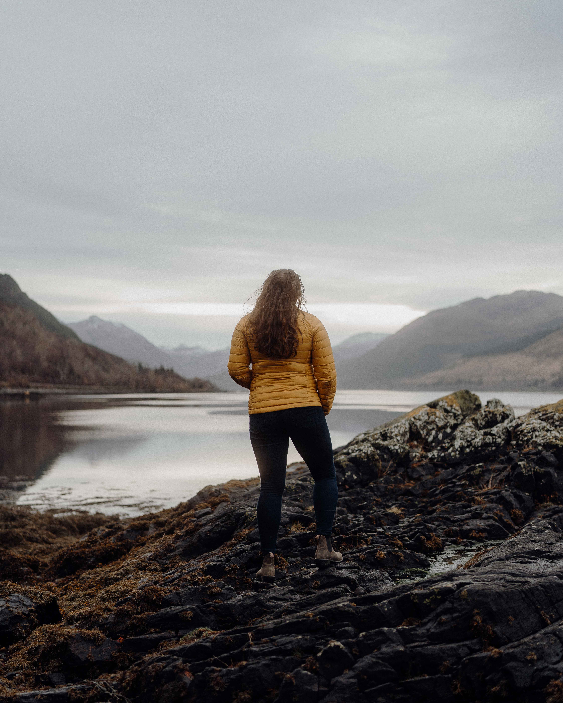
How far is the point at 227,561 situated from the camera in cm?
564

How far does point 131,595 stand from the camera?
5125 millimetres

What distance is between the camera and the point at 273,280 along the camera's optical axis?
5023 millimetres

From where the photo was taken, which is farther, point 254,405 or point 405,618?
point 254,405

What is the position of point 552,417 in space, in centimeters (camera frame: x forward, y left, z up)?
(960, -483, -118)

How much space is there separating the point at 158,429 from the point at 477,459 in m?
29.7

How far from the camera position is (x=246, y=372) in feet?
16.8

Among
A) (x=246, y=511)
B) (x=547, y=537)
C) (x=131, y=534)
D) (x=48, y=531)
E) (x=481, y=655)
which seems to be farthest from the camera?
(x=48, y=531)

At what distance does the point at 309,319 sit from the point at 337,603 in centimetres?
243

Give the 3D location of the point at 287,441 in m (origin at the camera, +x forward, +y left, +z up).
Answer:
(5.22, -0.06, -0.87)

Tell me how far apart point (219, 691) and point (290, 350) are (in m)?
2.67

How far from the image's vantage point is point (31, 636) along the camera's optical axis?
16.2 feet

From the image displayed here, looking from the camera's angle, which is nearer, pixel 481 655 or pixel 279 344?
pixel 481 655

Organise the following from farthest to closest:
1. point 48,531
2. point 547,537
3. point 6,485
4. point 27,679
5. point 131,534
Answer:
point 6,485 → point 48,531 → point 131,534 → point 547,537 → point 27,679

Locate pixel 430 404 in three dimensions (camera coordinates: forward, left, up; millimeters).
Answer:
(11609, -3205, -1136)

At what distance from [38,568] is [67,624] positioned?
3642 millimetres

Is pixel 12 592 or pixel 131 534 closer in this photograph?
pixel 12 592

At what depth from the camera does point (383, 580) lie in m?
5.06

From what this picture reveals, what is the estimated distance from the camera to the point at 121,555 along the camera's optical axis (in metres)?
7.98

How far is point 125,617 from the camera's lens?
478cm

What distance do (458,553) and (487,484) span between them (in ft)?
8.79

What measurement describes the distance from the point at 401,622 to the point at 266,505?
1566 millimetres

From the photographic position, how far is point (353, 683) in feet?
11.3
